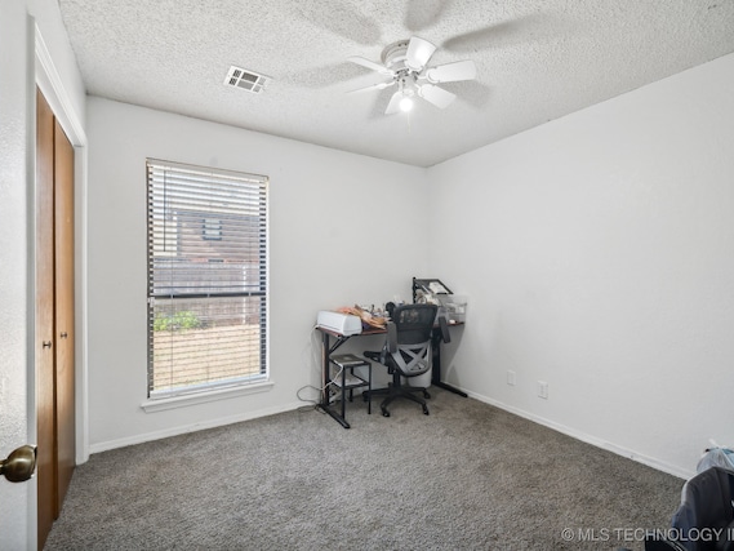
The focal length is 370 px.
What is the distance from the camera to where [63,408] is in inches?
84.8

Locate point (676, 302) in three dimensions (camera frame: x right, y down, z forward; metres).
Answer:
(2.01, 0.18, 2.28)

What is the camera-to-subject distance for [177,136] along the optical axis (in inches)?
119

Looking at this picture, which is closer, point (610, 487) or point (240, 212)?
point (610, 487)

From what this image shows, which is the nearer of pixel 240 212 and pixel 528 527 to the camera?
pixel 528 527

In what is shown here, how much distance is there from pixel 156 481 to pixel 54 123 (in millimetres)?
2120

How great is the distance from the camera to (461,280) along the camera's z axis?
394 centimetres

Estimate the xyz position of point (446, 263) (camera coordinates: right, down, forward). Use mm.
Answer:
(917, -132, 4126)

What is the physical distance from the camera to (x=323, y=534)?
1.85 metres

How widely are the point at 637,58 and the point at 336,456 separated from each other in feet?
10.5

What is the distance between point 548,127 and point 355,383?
2834mm

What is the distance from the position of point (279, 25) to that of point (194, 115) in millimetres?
1456

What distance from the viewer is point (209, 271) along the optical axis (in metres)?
3.16

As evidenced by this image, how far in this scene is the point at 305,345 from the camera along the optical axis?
3576 mm

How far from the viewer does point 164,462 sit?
256cm

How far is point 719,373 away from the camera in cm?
209

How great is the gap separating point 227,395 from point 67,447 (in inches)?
43.7

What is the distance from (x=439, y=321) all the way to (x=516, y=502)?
173 centimetres

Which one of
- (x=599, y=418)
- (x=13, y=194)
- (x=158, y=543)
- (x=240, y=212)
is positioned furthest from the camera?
(x=240, y=212)

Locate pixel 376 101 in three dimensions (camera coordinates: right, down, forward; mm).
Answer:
(73, -1292, 2718)

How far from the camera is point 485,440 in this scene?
2.80 m

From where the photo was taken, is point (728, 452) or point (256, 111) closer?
point (728, 452)

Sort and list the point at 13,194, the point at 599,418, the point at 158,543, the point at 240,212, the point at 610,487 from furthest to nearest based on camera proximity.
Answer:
1. the point at 240,212
2. the point at 599,418
3. the point at 610,487
4. the point at 158,543
5. the point at 13,194
